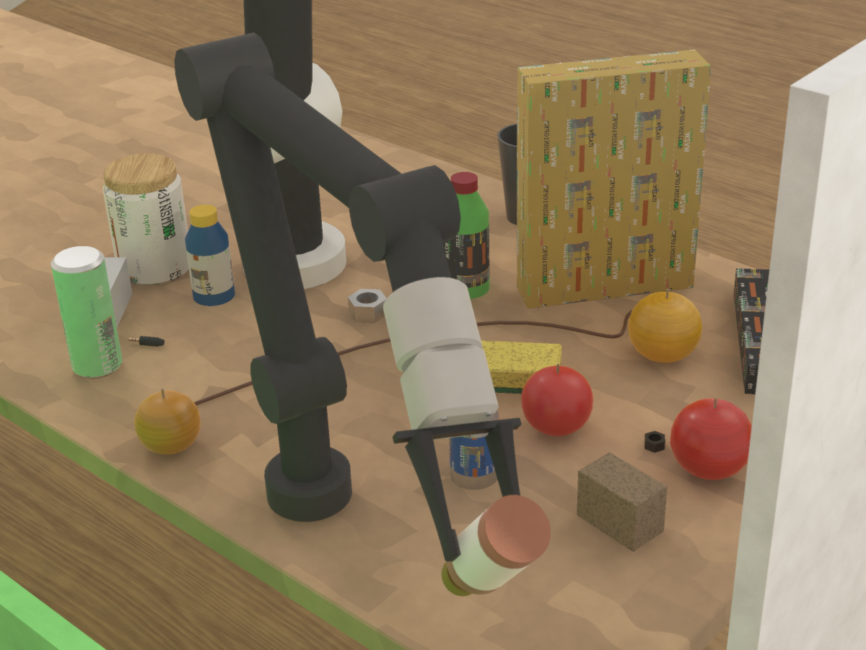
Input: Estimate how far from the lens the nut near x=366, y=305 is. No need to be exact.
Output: About 152 centimeters
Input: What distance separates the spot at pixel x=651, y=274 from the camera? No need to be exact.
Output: About 155 centimeters
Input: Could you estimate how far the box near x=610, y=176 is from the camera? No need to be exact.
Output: About 148 centimeters
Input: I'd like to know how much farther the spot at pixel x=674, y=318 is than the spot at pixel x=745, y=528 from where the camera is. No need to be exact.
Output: About 61 centimeters
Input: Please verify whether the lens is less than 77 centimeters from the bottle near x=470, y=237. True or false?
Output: False
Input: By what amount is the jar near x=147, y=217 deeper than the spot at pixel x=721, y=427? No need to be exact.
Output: About 33 centimeters
